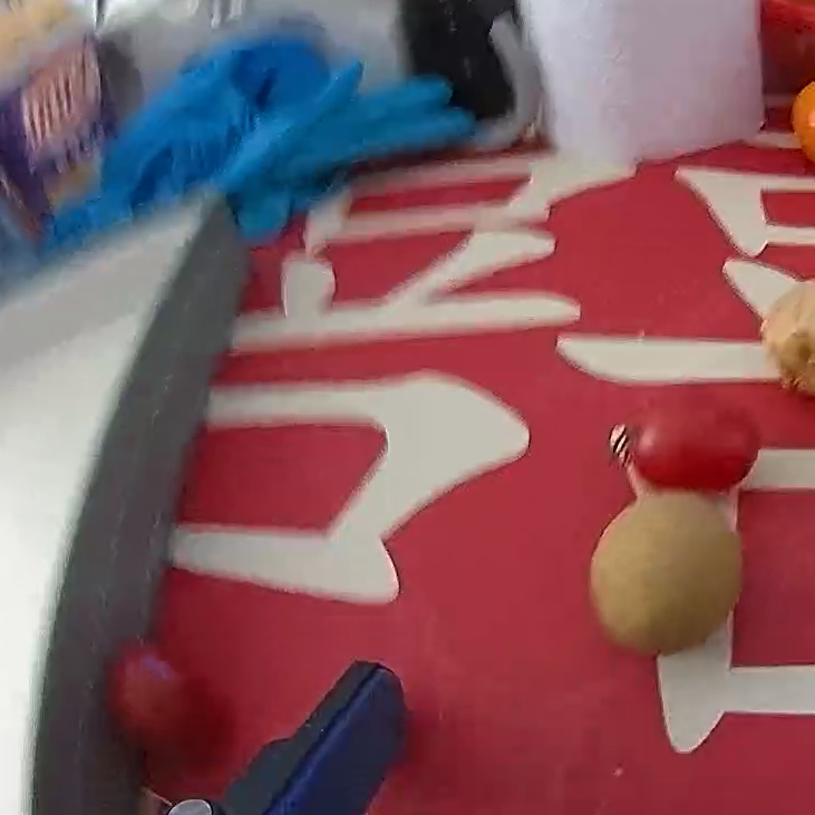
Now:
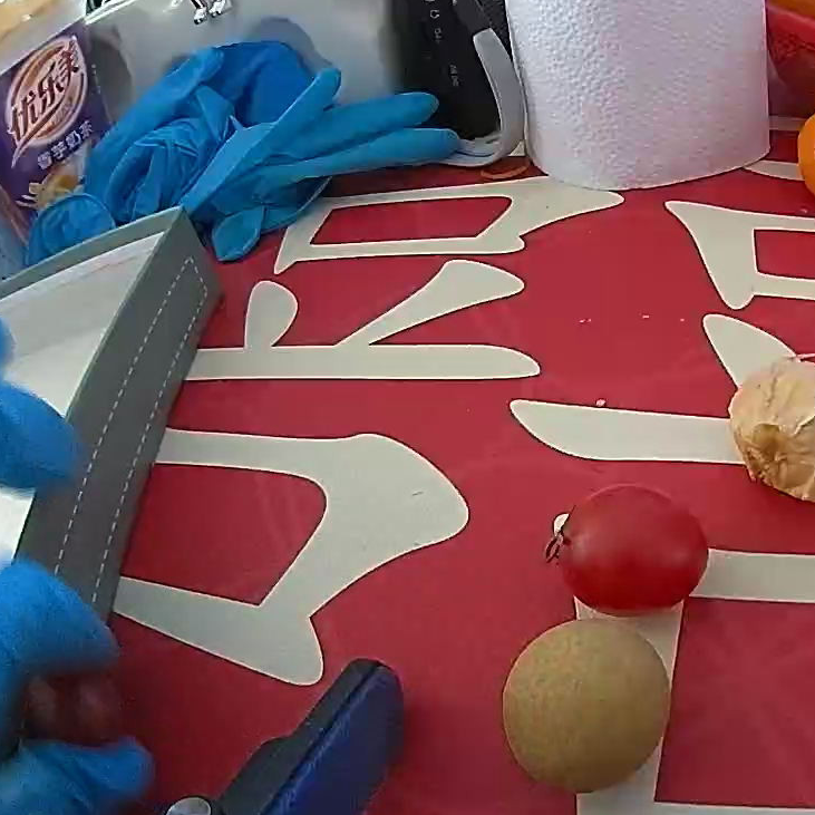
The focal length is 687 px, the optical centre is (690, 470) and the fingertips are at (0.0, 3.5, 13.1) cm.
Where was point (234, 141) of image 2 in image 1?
[257, 132]
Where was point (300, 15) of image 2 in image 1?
[318, 14]
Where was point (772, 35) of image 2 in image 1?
[764, 18]
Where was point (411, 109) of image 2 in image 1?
[429, 96]
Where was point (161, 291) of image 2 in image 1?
[196, 273]
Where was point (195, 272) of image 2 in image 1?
[229, 254]
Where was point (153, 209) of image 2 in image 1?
[176, 198]
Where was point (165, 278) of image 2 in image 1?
[202, 260]
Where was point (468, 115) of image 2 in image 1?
[483, 99]
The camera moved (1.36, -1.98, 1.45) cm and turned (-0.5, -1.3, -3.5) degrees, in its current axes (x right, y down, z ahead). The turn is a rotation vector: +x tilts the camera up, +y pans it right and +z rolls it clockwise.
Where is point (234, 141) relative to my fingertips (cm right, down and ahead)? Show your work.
Match in image 1: (257, 132)
Lens distortion: too large to triangulate
Depth ~ 18.1 cm
Right of the camera ~ -16.0 cm
Down from the camera ~ -11.6 cm
From the fingertips = (right, down, depth) - fingertips = (-16.0, -11.6, 18.1) - (0.0, 3.5, 13.1) = (-16.0, -15.1, 5.0) cm
Would the fingertips close on that exact spot? no
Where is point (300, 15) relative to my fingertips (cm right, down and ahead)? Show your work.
Match in image 1: (318, 14)
Lens distortion: too large to triangulate
Depth ~ 18.0 cm
Right of the camera ~ -14.3 cm
Down from the camera ~ -16.8 cm
From the fingertips = (right, down, depth) - fingertips = (-14.3, -16.8, 18.0) - (0.0, 3.5, 13.1) = (-14.3, -20.3, 4.9) cm
Would the fingertips close on that exact spot? no
